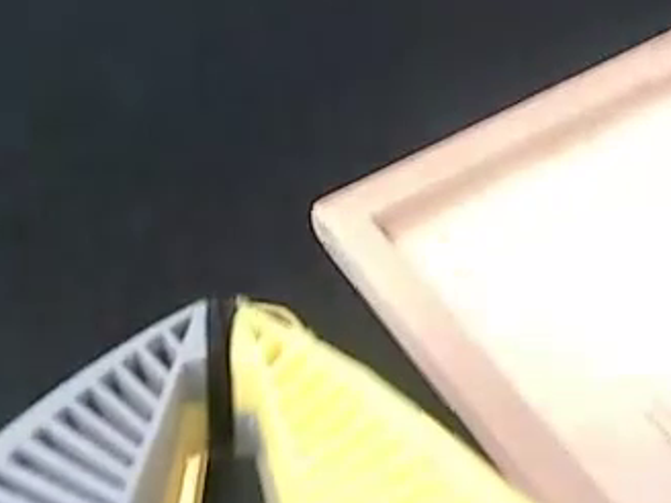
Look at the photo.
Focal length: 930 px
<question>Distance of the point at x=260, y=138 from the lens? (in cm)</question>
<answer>I'd estimate 24.1 cm.</answer>
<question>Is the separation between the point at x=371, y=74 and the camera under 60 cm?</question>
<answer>yes</answer>
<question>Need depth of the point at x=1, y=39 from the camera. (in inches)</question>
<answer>10.6 in.</answer>
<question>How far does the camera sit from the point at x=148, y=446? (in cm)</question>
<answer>Looks like 9.8 cm.</answer>
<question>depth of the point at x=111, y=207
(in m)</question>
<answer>Approximately 0.233 m.</answer>
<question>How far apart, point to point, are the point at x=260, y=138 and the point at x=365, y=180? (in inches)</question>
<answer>Best guess: 1.3 in.</answer>
